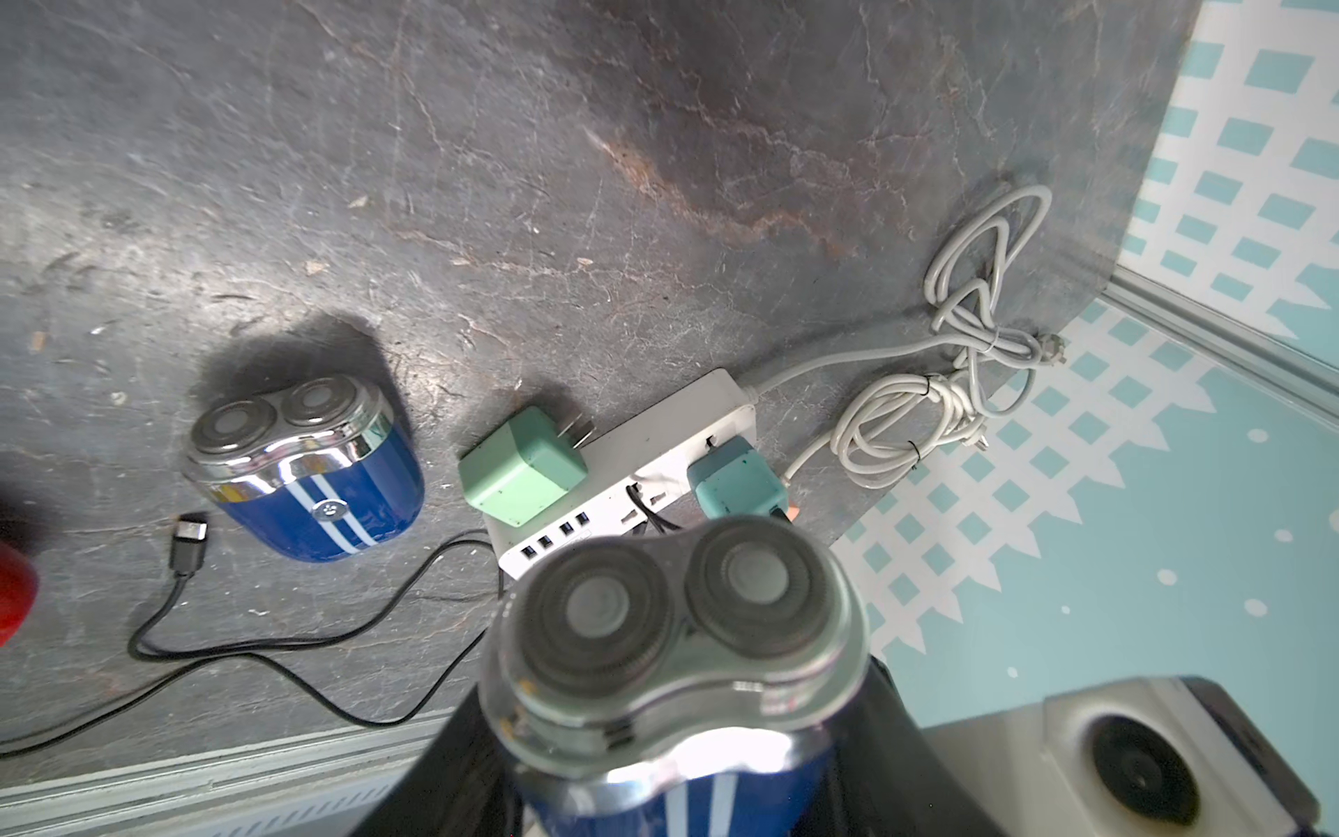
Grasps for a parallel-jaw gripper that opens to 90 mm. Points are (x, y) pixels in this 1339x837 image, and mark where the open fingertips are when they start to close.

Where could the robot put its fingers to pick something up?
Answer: [[142, 430], [444, 461]]

